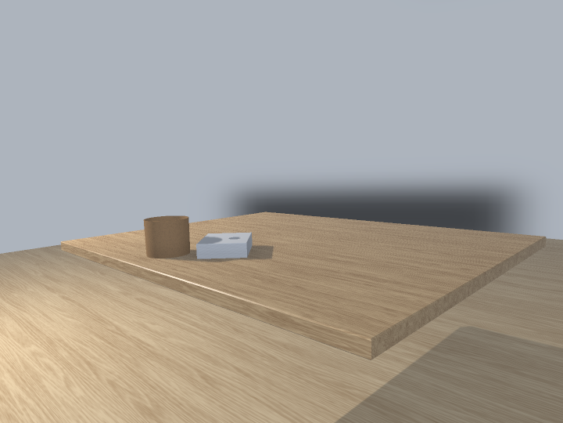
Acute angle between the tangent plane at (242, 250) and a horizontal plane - 90 deg
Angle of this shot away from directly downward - 83 deg
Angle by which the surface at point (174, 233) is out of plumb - 1 deg
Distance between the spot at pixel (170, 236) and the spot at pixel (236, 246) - 17.0 centimetres
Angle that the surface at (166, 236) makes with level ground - 89 deg
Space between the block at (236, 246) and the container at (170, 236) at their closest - 3.4 centimetres
